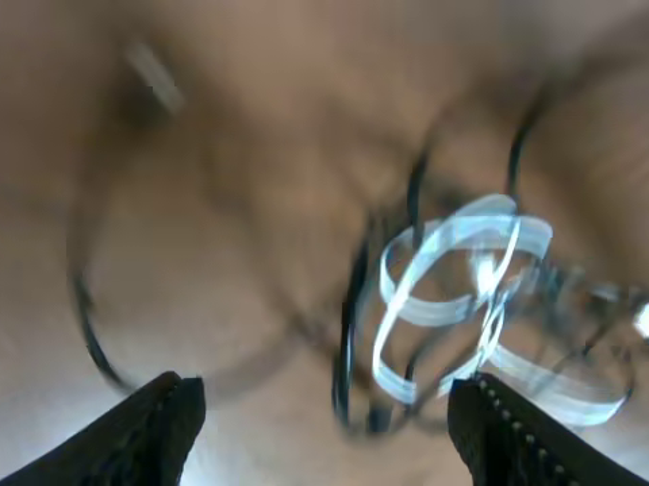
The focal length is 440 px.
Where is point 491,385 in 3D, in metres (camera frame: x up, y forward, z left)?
(-0.029, 0.089, -0.034)

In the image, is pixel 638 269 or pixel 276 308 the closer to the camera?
pixel 276 308

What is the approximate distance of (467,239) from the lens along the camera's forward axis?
0.32 m

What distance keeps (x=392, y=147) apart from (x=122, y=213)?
0.17m

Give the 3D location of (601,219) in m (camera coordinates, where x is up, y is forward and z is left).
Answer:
(0.022, 0.407, -0.260)

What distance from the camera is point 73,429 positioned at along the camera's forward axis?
0.20 metres

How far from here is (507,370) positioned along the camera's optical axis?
331mm

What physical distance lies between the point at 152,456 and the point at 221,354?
0.15 m

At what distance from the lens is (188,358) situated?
22.4 centimetres

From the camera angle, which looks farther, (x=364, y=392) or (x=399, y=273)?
(x=399, y=273)

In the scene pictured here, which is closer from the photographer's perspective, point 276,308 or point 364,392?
point 276,308

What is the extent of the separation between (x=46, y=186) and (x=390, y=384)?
22.0 centimetres

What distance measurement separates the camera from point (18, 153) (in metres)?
0.20

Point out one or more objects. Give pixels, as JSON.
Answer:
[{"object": "white cable", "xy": [461, 285]}]

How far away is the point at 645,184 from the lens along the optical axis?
45.1 centimetres

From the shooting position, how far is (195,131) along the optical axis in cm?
23.7

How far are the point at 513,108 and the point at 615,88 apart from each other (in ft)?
0.55

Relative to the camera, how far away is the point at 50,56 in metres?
0.21
